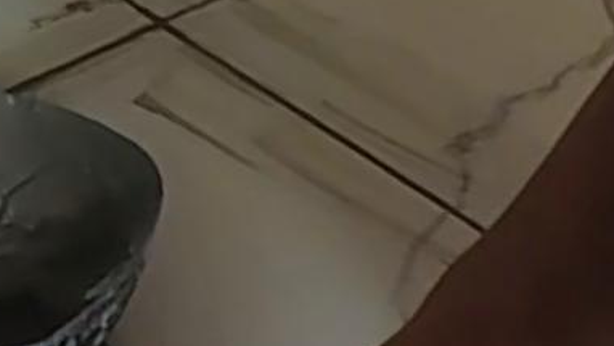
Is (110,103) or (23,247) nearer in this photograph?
(23,247)

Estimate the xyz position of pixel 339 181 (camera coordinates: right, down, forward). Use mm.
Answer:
(19, 5, 684)

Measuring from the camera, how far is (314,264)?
0.691m

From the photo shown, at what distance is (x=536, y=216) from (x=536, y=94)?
1.384 feet

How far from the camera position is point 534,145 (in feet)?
2.355

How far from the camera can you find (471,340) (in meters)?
0.341

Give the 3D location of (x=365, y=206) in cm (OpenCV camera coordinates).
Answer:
(3.4, 1.9, 66.7)

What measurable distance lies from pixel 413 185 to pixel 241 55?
6.77 inches

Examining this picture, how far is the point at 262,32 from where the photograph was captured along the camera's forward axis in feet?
2.664

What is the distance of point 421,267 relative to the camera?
24.31 inches

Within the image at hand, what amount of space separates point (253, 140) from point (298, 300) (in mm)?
101

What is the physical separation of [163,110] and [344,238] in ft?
0.504

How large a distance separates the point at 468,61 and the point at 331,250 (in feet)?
0.616

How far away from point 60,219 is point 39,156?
0.034 metres

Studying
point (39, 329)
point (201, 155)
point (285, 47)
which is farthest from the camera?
point (285, 47)

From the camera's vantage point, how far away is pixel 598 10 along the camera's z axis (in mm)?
853

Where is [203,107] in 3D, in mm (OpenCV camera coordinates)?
(-66, -42, 736)

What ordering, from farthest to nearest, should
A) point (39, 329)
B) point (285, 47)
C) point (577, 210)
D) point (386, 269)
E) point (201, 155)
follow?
point (285, 47) > point (201, 155) > point (386, 269) > point (39, 329) > point (577, 210)

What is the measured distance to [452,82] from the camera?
2.534ft

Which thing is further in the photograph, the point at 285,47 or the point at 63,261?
the point at 285,47

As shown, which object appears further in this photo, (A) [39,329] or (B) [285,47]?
(B) [285,47]

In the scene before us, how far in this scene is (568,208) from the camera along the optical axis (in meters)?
0.349

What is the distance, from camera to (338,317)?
0.685 metres
